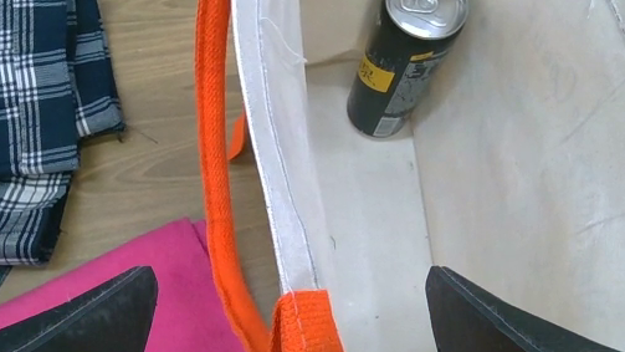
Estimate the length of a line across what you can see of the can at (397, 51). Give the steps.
Physical span ≈ 5.2 cm
Edges: (370, 37), (435, 70)
Apparent span = √((435 - 370)² + (70 - 37)²) = 73 px
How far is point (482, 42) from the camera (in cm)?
32.3
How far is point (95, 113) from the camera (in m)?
0.39
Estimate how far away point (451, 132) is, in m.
0.38
